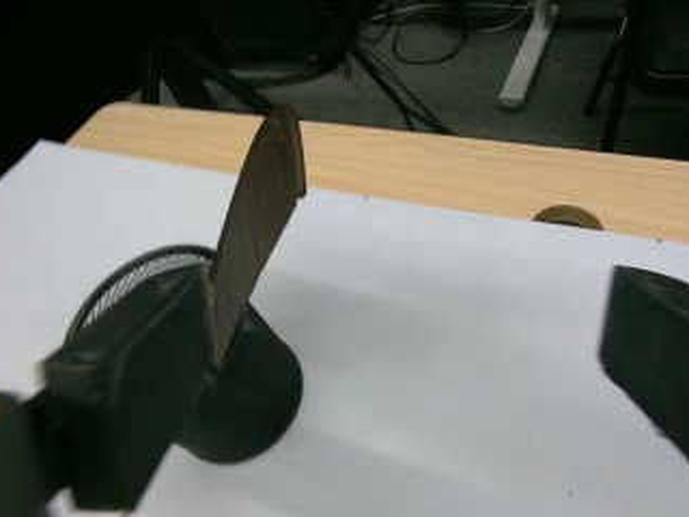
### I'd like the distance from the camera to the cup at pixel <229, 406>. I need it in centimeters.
22.1

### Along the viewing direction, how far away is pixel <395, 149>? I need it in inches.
16.5

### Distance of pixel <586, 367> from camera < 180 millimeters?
no

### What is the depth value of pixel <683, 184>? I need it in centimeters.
32.9

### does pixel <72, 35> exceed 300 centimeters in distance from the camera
no

